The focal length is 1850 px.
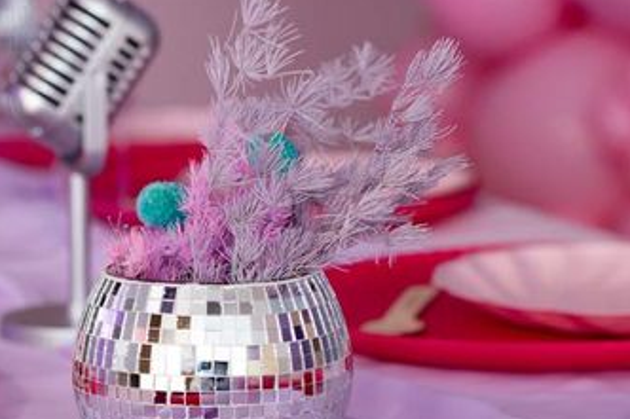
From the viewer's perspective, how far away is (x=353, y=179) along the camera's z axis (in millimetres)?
777

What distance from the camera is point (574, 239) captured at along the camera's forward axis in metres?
1.48

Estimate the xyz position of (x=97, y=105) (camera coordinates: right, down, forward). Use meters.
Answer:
(-0.13, -0.06, 1.09)

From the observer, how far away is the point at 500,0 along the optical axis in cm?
344

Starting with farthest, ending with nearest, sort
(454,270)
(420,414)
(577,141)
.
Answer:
(577,141) → (454,270) → (420,414)

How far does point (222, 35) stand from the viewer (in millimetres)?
798

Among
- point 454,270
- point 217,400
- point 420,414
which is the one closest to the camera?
point 217,400

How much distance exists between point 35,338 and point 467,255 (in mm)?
279

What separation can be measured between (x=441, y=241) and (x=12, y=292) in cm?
36

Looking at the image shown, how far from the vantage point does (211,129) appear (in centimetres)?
77

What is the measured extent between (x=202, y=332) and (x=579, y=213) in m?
2.61

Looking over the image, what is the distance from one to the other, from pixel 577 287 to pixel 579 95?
7.26 ft

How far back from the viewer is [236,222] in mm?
757

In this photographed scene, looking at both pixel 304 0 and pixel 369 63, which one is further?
pixel 304 0

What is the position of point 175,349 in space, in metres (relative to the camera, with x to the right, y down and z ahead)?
(-0.06, 0.06, 0.74)

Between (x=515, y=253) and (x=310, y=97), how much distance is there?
16.5 inches

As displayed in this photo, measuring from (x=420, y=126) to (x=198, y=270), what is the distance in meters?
0.11

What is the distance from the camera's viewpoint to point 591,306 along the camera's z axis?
1099 millimetres

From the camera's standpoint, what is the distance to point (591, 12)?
336 centimetres

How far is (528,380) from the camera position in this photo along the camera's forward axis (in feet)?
3.25

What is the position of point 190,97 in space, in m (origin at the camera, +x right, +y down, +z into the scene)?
(-0.36, -0.32, 5.30)

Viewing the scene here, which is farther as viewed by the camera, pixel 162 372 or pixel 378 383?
pixel 378 383

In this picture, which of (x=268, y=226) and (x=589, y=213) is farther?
(x=589, y=213)
